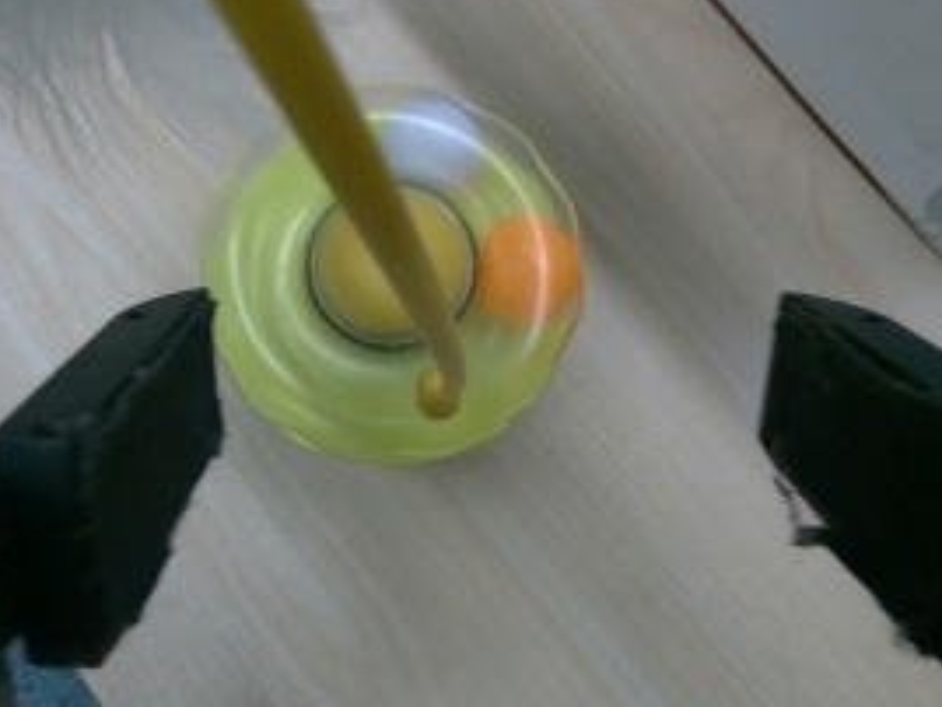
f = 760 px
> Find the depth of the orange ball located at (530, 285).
16.8 centimetres
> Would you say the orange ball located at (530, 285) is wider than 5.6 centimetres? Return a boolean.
False
